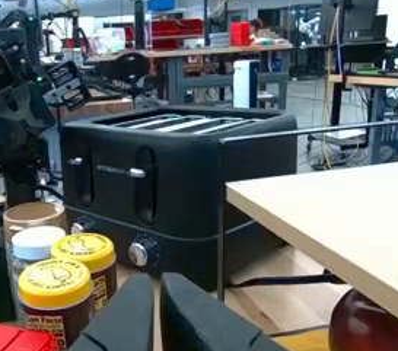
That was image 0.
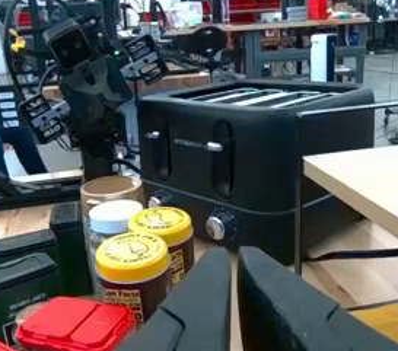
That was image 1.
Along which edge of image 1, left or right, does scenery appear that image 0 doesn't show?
left
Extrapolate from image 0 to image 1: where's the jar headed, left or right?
right
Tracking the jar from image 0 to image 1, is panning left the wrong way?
yes
